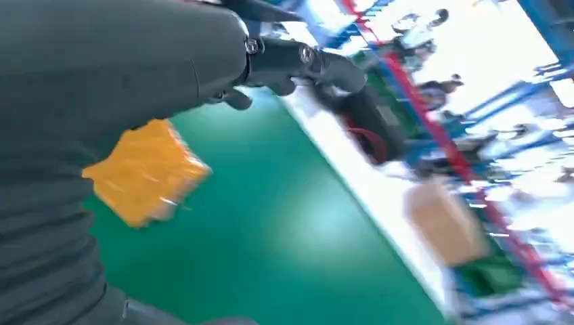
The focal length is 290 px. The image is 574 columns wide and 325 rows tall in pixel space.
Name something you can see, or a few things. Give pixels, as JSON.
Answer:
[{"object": "yellow sheet", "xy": [145, 169]}]

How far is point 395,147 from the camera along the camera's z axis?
0.887m
